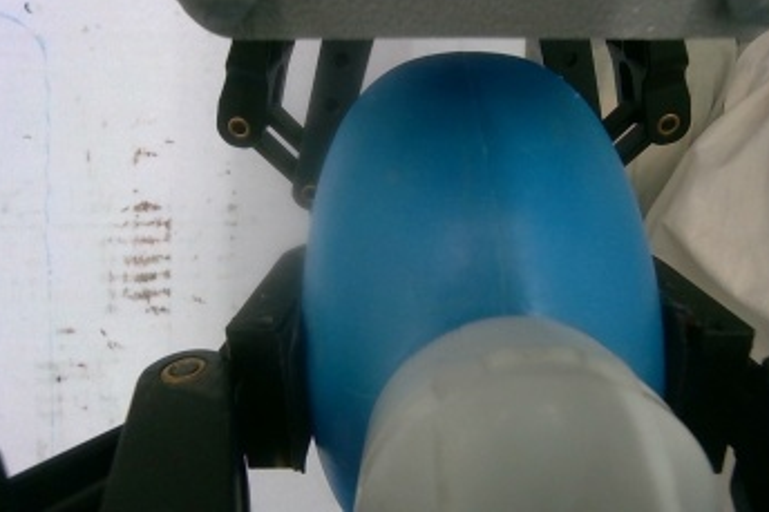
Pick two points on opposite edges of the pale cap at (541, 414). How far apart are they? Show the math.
Actual size ≈ 3.4 cm
Edges: (374, 414), (671, 414)
Size in the image = 671 - 374 = 297 px
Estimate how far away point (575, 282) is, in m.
0.07
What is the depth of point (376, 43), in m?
0.31
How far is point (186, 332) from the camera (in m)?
0.31
